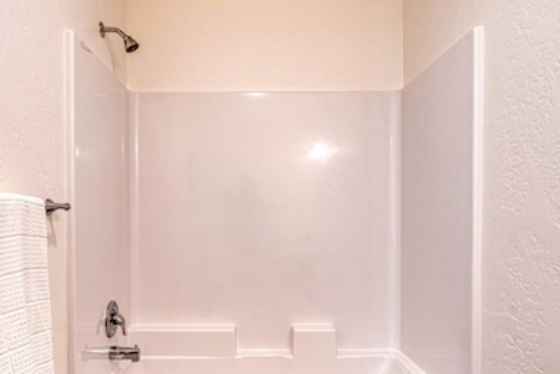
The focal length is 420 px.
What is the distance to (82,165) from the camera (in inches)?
62.2

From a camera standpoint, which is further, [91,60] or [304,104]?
[304,104]

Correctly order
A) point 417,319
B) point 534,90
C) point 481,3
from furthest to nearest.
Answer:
1. point 417,319
2. point 481,3
3. point 534,90

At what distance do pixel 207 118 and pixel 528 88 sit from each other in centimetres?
152

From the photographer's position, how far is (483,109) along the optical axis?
5.31 ft

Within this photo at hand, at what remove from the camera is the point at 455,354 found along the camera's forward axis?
1677 millimetres

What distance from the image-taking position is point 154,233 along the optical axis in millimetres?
2281

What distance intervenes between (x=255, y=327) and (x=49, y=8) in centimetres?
176

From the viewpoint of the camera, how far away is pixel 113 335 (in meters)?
1.78

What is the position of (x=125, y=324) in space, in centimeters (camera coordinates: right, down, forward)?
(-76, 68, 193)

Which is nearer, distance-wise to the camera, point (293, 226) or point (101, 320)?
point (101, 320)

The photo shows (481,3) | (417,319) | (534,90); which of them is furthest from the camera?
(417,319)

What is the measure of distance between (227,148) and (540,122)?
1478 millimetres

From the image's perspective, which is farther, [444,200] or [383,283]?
[383,283]

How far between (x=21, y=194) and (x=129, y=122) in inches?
48.5

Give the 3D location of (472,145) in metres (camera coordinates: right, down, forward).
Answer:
(0.69, -0.14, 1.64)

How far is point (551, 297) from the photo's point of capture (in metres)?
1.22

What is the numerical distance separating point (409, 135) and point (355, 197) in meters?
0.42

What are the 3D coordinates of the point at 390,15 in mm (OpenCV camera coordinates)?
(583, -920, 2479)

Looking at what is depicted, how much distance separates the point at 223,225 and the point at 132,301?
0.67 metres

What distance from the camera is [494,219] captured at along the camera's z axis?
1.52 metres

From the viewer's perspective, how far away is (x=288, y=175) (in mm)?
2384

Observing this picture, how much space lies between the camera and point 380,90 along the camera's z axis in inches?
96.8
